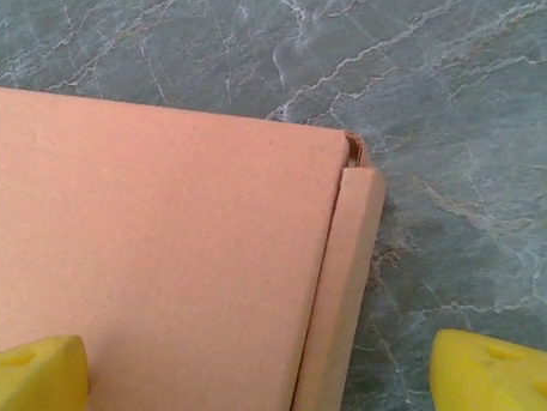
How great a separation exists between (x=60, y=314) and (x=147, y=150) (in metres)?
0.042

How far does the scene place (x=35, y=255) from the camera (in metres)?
0.112

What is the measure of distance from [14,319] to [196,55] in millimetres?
100

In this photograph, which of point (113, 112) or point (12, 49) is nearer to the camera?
point (113, 112)

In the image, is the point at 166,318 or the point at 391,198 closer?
the point at 166,318

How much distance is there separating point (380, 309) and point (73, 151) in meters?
0.092

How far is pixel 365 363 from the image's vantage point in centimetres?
13.2

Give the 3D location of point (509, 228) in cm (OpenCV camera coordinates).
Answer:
(6.2, 0.6, 12.5)

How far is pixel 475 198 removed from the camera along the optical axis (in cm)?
12.8

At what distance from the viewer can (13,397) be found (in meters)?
0.068

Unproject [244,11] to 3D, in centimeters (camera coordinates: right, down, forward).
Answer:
(-1.0, -6.6, 15.6)

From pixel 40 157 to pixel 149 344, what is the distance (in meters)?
0.059

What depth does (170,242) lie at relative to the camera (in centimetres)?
10.3

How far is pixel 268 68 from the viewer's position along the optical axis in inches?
5.94

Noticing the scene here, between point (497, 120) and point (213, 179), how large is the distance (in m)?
0.080

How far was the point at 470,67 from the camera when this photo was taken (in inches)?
5.19

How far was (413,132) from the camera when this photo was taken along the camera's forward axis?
0.135 m

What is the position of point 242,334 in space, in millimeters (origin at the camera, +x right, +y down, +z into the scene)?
(-6, 26, 94)

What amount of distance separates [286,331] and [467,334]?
0.034 meters

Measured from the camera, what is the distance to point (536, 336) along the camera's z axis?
121mm

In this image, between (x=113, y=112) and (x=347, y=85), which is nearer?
(x=113, y=112)

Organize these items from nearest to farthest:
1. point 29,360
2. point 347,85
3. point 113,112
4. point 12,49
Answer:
point 29,360 < point 113,112 < point 347,85 < point 12,49

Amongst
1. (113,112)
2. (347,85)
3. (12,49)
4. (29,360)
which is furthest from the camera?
(12,49)
